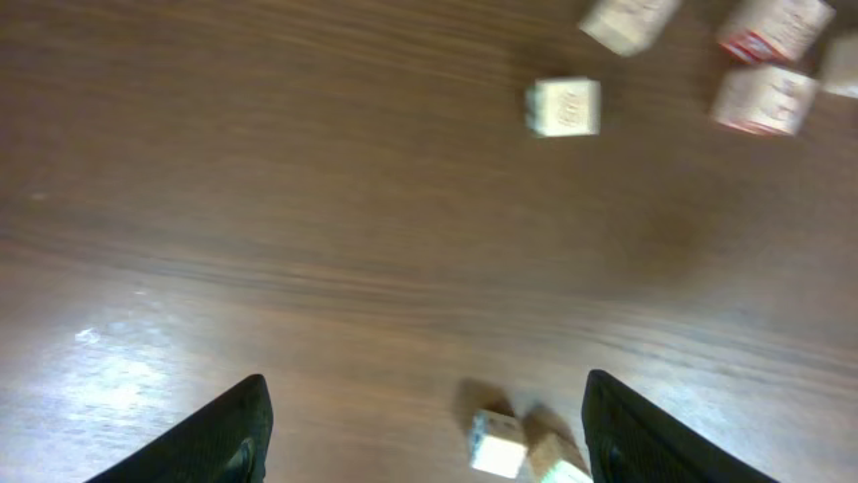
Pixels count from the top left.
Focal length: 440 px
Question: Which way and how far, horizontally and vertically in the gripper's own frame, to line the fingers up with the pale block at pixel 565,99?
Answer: 78 millimetres right / 37 millimetres up

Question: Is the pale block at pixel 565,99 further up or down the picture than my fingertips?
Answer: up

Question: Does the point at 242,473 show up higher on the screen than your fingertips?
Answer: no

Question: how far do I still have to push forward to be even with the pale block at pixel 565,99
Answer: approximately 189 millimetres

